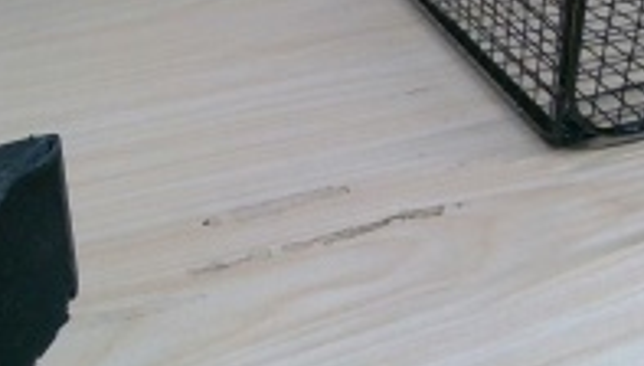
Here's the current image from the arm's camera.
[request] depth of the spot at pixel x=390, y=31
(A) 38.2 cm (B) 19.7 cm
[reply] (A) 38.2 cm
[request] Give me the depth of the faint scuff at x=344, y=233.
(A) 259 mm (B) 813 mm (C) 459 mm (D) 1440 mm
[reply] (A) 259 mm
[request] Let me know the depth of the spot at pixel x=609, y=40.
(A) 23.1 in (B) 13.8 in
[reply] (B) 13.8 in
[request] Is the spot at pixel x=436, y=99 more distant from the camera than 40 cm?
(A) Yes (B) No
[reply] (B) No
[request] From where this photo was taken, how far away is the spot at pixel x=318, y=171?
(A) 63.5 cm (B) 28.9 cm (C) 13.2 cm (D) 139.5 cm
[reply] (B) 28.9 cm
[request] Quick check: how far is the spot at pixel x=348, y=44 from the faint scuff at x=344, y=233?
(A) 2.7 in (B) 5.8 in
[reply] (B) 5.8 in
